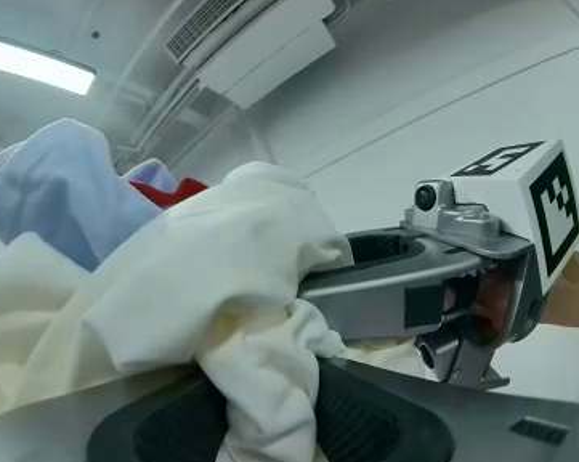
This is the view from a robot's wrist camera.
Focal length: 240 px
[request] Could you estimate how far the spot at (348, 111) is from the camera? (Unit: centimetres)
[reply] Approximately 161.5 cm
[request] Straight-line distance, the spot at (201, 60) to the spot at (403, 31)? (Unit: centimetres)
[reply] Approximately 144.1 cm
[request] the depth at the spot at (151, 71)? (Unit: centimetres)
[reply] Approximately 158.3 cm
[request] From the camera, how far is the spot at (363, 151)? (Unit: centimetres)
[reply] Approximately 153.7 cm
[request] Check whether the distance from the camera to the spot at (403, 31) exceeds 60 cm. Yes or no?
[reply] Yes
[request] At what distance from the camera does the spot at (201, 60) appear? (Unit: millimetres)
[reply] Approximately 1375 mm
